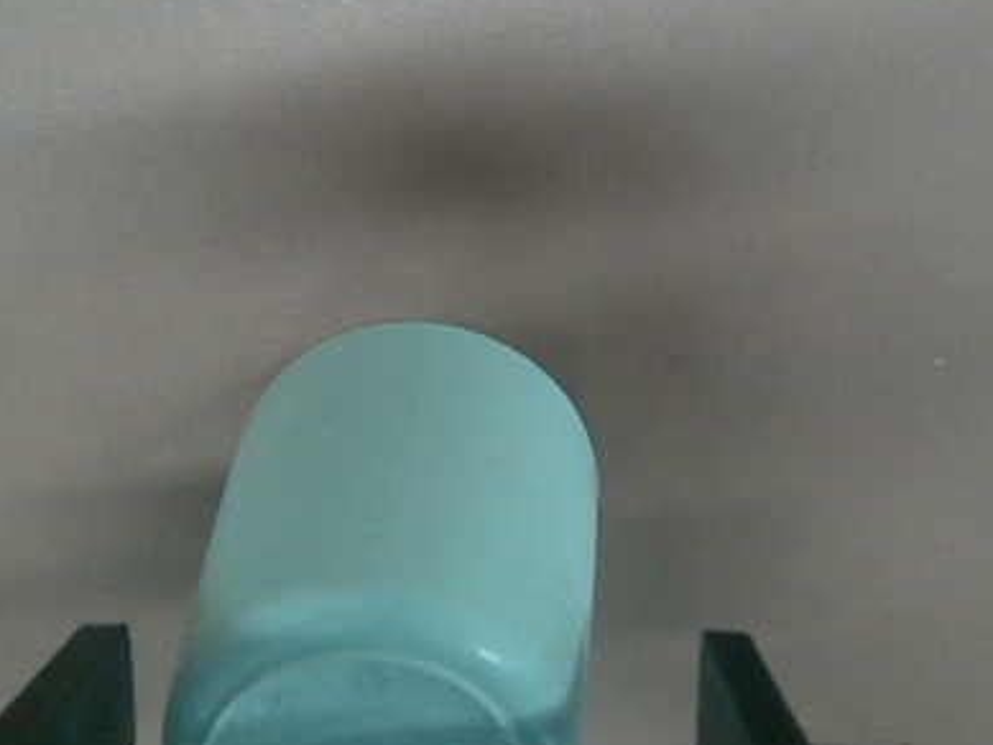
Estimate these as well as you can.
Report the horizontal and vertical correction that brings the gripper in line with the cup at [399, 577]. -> Aiming the tool tip at the cup at [399, 577] without moving forward requires 1 mm left and 27 mm up.
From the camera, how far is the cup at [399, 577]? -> Relative to the camera, the cup at [399, 577] sits at a depth of 129 mm.
